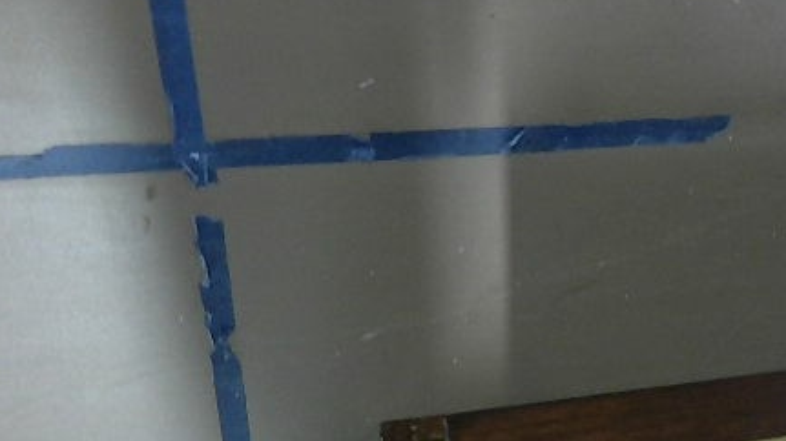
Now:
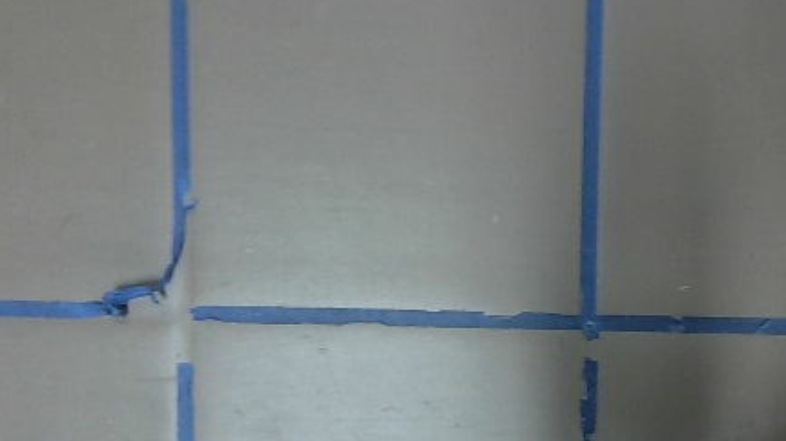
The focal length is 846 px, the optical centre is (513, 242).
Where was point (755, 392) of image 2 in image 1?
[503, 246]
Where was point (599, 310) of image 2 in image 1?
[209, 132]
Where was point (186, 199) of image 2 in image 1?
out of view
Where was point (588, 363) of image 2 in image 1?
[204, 225]
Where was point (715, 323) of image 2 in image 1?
[431, 140]
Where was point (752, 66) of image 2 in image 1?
out of view
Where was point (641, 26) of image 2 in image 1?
out of view
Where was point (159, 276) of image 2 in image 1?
out of view
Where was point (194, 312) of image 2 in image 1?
out of view
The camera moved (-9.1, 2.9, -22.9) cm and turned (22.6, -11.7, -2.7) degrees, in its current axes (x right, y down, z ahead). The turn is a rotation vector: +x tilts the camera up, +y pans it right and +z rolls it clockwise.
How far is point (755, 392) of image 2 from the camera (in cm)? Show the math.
Match in image 1: (503, 246)
Lens distortion: small
With the camera's turn undone = (503, 246) rotated by (-22.6, 11.7, 2.7) degrees = (678, 608)
Disparity in y = 608 - 392 = 216 px
Pixels from centre = 608 - 242 = 366 px
Depth = (focal length * move down - pixels from centre * move ahead) / disparity = (846 * 2.9 - 366 * (-22.9)) / 216 = (2453.4 - (-8381.4)) / 216 = 10834.8 / 216 = 50.2 cm
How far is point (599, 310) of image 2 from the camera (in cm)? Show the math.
Match in image 1: (209, 132)
Lens distortion: small
With the camera's turn undone = (209, 132) rotated by (-22.6, 11.7, 2.7) degrees = (388, 460)
Disparity in x = 388 - 599 = -211 px
Pixels from centre = 388 - 513 = -125 px
Depth = (focal length * move right - pixels from centre * move ahead) / disparity = (846 * (-9.1) - (-125) * (-22.9)) / (-211) = (-7698.6 - 2862.5) / (-211) = -10561.1 / (-211) = 50.1 cm
